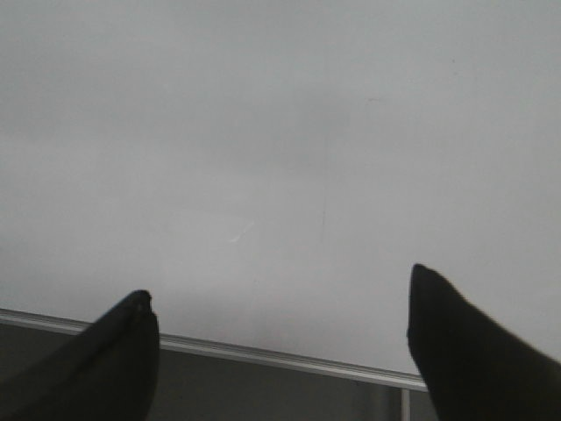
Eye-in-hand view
Using the gripper's own axes, the move from the fingertips to the whiteboard at column 281, row 132 is 0.2cm to the left, 0.9cm up and 20.5cm forward.
